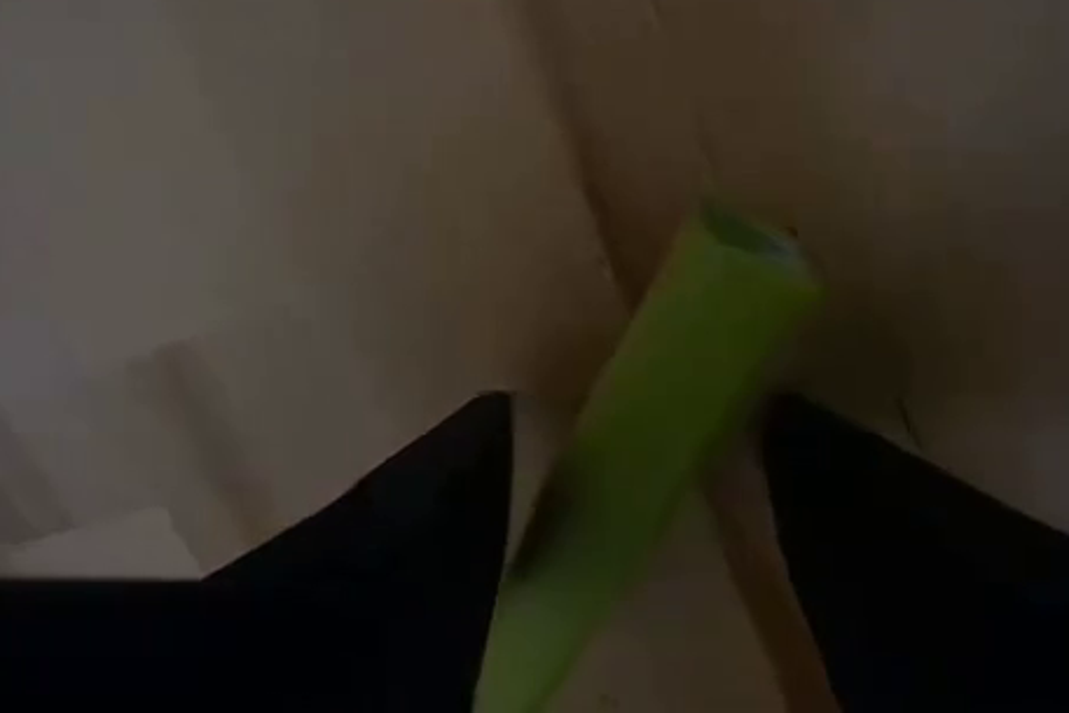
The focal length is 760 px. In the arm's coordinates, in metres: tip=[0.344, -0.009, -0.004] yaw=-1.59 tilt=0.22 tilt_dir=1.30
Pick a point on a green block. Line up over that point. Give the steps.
Green block: pixel (658, 466)
Where the gripper would land: (648, 431)
Gap right in the image: about 0.004 m
Gap up in the image: about 0.004 m
Image right, in the arm's axes = (cos(yaw), sin(yaw)) = (cos(-1.59), sin(-1.59)) = (-0.019, -1.000)
Image up, in the arm's axes = (-sin(yaw), cos(yaw)) = (1.000, -0.019)
Move = gap right * image right + gap up * image up = 0.004 * (-0.019, -1.000) + 0.004 * (1.000, -0.019) = (0.004, -0.004) m
New position = tip + move = (0.344, -0.009) + (0.004, -0.004) = (0.348, -0.013) m
Distance to move = sqrt(0.004^2 + (-0.004)^2) = 0.006 m
Lined up already (within 0.02 m)? 0.006 < 0.02, so yes
